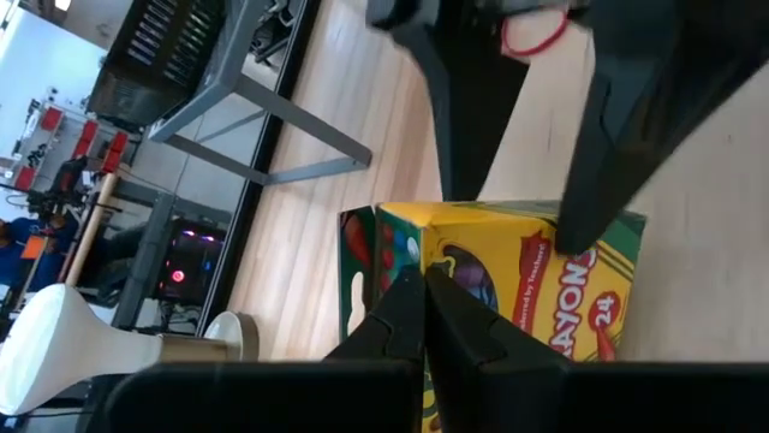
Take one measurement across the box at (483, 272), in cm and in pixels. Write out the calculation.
Physical size ≈ 10.3 cm
Opposite edges: (338, 259), (630, 287)
Size in pixels = √((630 - 338)² + (287 - 259)²) = 293 px
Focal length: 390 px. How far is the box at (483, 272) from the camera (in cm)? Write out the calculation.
Distance = focal length · physical size / size in pixels = 390 · 10.3 / 293 = 13.7 cm
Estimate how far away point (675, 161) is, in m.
0.169
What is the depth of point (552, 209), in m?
0.131
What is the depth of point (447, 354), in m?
0.075
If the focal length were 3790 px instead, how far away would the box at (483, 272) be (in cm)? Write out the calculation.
Distance = focal length · physical size / size in pixels = 3790 · 10.3 / 293 = 133.2 cm
